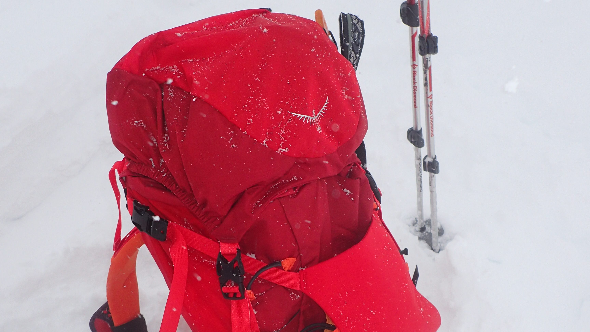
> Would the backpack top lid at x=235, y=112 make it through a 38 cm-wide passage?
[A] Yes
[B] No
[A] Yes
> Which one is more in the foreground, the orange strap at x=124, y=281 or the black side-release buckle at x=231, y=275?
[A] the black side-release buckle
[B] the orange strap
[A] the black side-release buckle
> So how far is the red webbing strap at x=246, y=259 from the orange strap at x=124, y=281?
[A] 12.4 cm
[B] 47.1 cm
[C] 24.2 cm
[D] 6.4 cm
[C] 24.2 cm
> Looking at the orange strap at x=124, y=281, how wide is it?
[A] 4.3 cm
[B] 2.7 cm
[A] 4.3 cm
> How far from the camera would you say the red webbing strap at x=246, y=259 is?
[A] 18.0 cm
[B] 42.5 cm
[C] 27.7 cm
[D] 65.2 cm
[D] 65.2 cm
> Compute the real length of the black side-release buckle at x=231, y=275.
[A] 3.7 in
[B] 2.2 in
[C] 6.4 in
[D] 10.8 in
[B] 2.2 in
